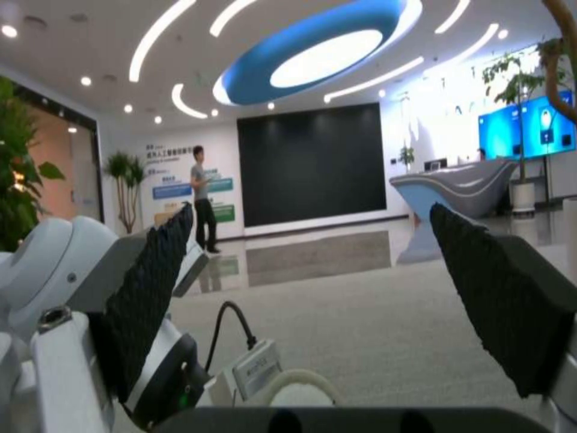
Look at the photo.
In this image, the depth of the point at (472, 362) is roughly 1.4 m.
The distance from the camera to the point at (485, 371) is 1.4 m.
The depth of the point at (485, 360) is 1.4 m.
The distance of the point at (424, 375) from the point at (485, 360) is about 0.3 m.
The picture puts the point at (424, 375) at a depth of 1.4 m.
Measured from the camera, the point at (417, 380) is 1.4 m away.
